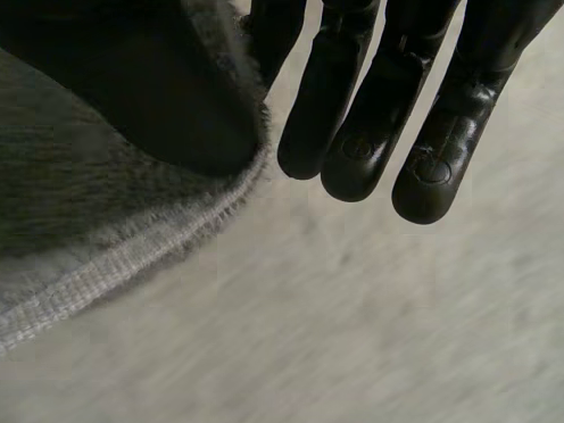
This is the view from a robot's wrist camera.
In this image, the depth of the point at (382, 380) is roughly 575 millimeters.
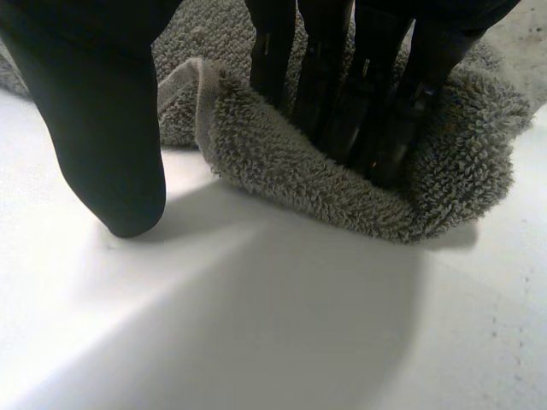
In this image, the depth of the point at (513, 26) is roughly 495 millimeters.
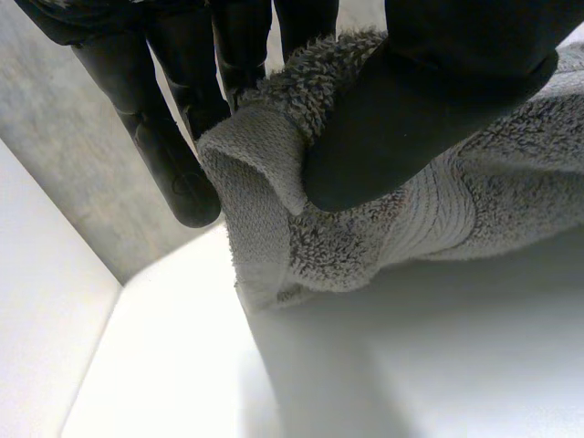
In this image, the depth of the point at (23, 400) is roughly 351 millimeters.
